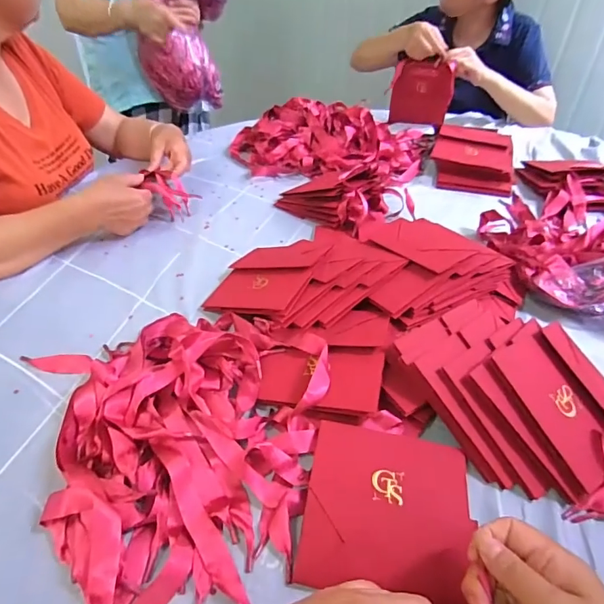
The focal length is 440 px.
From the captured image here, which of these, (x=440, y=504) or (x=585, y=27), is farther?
(x=585, y=27)

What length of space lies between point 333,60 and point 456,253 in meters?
1.58

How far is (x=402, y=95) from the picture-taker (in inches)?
43.94

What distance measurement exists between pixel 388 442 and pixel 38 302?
0.49m

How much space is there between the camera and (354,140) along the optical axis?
91.3 centimetres

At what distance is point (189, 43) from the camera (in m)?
1.23

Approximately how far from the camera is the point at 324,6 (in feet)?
5.62

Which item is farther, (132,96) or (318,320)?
(132,96)

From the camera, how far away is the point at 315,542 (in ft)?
1.14

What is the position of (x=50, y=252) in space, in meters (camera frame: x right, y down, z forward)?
(-0.371, -0.073, 0.649)

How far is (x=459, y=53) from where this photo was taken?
1.04 metres

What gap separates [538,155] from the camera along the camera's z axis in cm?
99.7

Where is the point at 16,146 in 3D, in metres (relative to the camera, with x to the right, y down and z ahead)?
(-0.458, -0.249, 0.706)

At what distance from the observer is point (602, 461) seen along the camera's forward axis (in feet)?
1.32

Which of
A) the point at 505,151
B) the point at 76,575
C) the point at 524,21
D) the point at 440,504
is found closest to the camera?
the point at 76,575

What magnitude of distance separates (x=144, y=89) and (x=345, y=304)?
3.968ft

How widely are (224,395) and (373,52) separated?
1.05 metres

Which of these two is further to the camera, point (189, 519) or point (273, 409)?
point (273, 409)

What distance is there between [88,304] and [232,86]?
1614 millimetres

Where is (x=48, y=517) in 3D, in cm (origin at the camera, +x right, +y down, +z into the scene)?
(-20.8, 17.7, 36.2)

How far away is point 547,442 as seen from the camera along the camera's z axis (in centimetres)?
39.9

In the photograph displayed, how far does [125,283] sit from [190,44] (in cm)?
93.2

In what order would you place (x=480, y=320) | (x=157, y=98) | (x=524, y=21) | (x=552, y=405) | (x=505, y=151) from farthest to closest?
(x=157, y=98)
(x=524, y=21)
(x=505, y=151)
(x=480, y=320)
(x=552, y=405)
